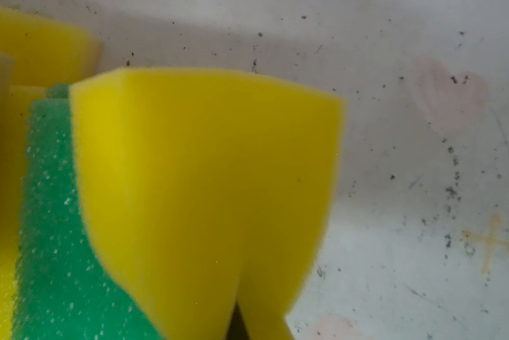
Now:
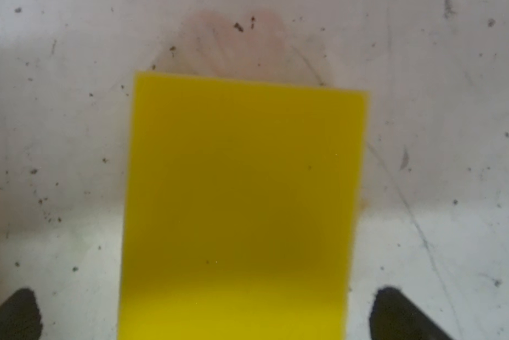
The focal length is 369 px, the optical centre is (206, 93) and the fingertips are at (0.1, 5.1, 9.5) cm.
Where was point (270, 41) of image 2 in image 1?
[474, 97]
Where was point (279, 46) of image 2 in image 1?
[480, 104]
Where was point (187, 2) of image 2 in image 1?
[421, 50]
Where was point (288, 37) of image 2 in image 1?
[489, 99]
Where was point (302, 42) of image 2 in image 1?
[499, 106]
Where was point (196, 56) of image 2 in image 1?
[416, 89]
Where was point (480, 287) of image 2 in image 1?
out of view
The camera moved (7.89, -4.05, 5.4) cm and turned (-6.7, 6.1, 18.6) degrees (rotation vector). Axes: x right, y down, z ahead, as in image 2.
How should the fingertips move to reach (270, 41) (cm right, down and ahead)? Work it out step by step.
Match in image 1: (474, 97)
Lens distortion: small
Without the rotation = (474, 97) rotated by (6.7, -6.1, -18.6) degrees = (404, -20)
Parallax in x = 404 - 270 = 134 px
Pixels from centre = 404 - 206 = 198 px
Depth = (focal length * move right - pixels from centre * move ahead) / parallax = (369 * 7.89 - 198 * 5.4) / 134 = (2911.41 - 1069.2) / 134 = 1842.21 / 134 = 13.7 cm
Right of the camera = (x - centre x) * depth / focal length = (270 - 206) * 13.7 / 369 = 2.4 cm
Down from the camera = (y - centre y) * depth / focal length = (41 - 93) * 13.7 / 369 = -1.9 cm
From the fingertips = (right, down, depth) - fingertips = (2.4, -1.9, 13.7) - (0.1, 5.1, 9.5) = (2.3, -7.0, 4.2) cm
If I closed now, would that point be between the fingertips? no
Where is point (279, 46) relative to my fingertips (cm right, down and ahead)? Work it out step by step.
Match in image 1: (480, 104)
Lens distortion: small
Without the rotation = (480, 104) rotated by (6.7, -6.1, -18.6) degrees = (411, -15)
Parallax in x = 411 - 279 = 132 px
Pixels from centre = 411 - 206 = 205 px
Depth = (focal length * move right - pixels from centre * move ahead) / parallax = (369 * 7.89 - 205 * 5.4) / 132 = (2911.41 - 1107) / 132 = 1804.41 / 132 = 13.7 cm
Right of the camera = (x - centre x) * depth / focal length = (279 - 206) * 13.7 / 369 = 2.7 cm
Down from the camera = (y - centre y) * depth / focal length = (46 - 93) * 13.7 / 369 = -1.7 cm
From the fingertips = (right, down, depth) - fingertips = (2.7, -1.7, 13.7) - (0.1, 5.1, 9.5) = (2.6, -6.8, 4.2) cm
If I closed now, would that point be between the fingertips? no
